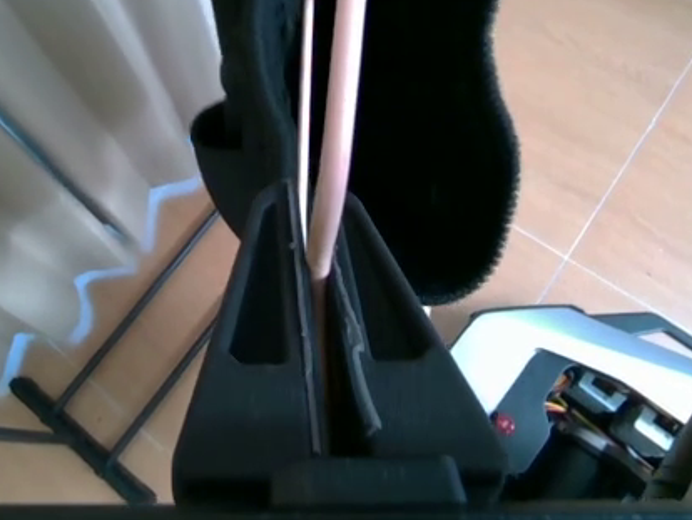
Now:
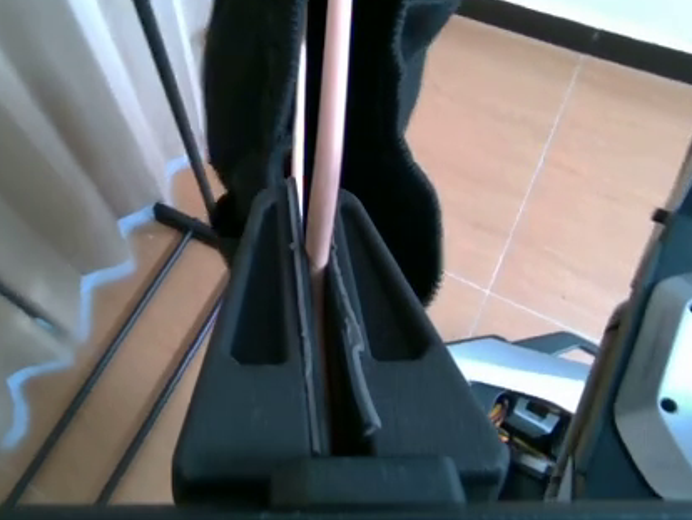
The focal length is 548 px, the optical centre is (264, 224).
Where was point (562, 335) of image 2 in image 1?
[646, 315]
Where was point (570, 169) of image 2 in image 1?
[684, 137]
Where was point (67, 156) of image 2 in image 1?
[150, 66]
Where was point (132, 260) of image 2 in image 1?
[200, 177]
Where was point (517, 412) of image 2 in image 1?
[581, 385]
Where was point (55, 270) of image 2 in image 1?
[127, 179]
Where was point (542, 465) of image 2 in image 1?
[601, 442]
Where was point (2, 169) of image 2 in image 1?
[87, 73]
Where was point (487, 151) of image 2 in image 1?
[591, 107]
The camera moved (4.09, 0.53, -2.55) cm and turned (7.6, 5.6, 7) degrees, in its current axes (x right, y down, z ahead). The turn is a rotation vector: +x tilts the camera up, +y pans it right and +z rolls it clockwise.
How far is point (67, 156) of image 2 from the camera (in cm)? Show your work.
Same point in image 1: (150, 66)
Lens distortion: small
Without the rotation = (150, 66) rotated by (-7.6, -5.6, -7) degrees = (83, 157)
Parallax in x = 83 - 67 = 16 px
Pixels from centre = 83 - 264 = -181 px
Depth = (focal length * move right - pixels from centre * move ahead) / parallax = (548 * 4.09 - (-181) * (-2.55)) / 16 = (2241.32 - 461.55) / 16 = 1779.77 / 16 = 111.2 cm
